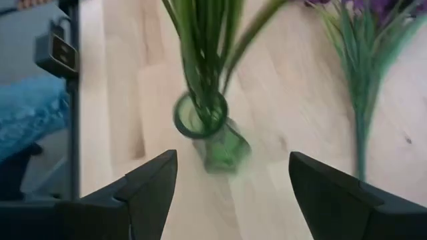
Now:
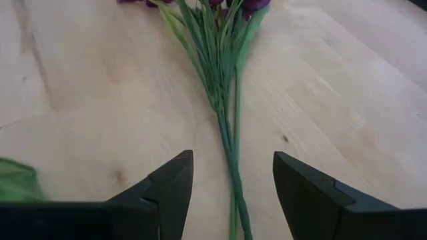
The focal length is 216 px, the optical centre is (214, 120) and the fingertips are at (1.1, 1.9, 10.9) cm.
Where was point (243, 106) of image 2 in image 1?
[378, 110]
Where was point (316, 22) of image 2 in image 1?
out of view
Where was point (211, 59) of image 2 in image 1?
[361, 68]
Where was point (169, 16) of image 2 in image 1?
[329, 25]
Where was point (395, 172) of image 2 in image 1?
out of view
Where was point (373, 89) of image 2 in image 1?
out of view
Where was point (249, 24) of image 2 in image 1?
[404, 33]
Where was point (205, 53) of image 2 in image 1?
[356, 61]
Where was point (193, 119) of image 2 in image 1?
[333, 111]
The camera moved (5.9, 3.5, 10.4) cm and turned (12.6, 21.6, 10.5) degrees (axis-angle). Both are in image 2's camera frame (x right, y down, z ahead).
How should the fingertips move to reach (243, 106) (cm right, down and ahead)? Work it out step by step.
Match in image 1: (378, 110)
Lens distortion: small
Corrected for the turn = (378, 110) rotated by (-12.6, -21.6, -10.5) degrees = (275, 138)
Disparity in x = 275 - 243 = 32 px
Pixels from centre = 275 - 214 = 61 px
Depth = (focal length × move right - pixels from centre × move ahead) / disparity = (216 × 5.9 - 61 × 10.4) / 32 = (1274.4 - 634.4) / 32 = 640 / 32 = 20.0 cm
Right of the camera = (x - centre x) × depth / focal length = (243 - 214) × 20.0 / 216 = 2.7 cm
Down from the camera = (y - centre y) × depth / focal length = (106 - 120) × 20.0 / 216 = -1.3 cm
From the fingertips = (right, down, depth) - fingertips = (2.7, -1.3, 20.0) - (1.1, 1.9, 10.9) = (1.6, -3.2, 9.1) cm
If I closed now, would that point be between the fingertips? no
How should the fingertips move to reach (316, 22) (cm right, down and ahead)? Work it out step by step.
Match in image 1: out of view, so can't triangulate
Estimated depth ≈ 27.9 cm
Right of the camera ≈ 13.4 cm
Down from the camera ≈ -12.9 cm
From the fingertips = (right, down, depth) - fingertips = (13.4, -12.9, 27.9) - (1.1, 1.9, 10.9) = (12.3, -14.8, 17.0) cm
If I closed now, would that point be between the fingertips? no
